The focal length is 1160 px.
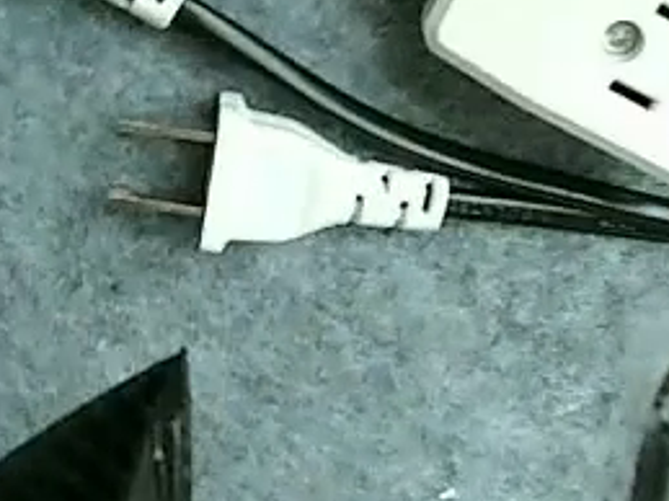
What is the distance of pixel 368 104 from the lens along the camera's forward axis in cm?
18.7

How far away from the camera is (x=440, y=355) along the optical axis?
208 millimetres

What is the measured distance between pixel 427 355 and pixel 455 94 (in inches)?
1.88

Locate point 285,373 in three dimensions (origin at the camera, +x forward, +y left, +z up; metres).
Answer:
(0.207, 0.009, -0.022)

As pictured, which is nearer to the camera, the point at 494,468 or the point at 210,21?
the point at 210,21

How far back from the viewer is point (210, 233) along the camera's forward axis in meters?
0.185

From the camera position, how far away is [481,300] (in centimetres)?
20.4

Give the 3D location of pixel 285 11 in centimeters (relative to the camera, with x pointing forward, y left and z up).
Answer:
(18.1, 0.8, 3.7)

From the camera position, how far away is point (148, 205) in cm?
19.0

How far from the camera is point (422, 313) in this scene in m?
0.204

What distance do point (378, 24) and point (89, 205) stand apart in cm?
5.6

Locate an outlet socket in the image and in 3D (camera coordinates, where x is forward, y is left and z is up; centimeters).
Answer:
(621,29), at (16.6, -4.0, 3.1)

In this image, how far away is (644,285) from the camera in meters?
0.204

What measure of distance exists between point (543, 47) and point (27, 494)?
0.321 ft

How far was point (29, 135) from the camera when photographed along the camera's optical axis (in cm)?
18.7

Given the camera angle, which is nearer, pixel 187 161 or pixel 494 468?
pixel 187 161

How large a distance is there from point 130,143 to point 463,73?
0.055 meters
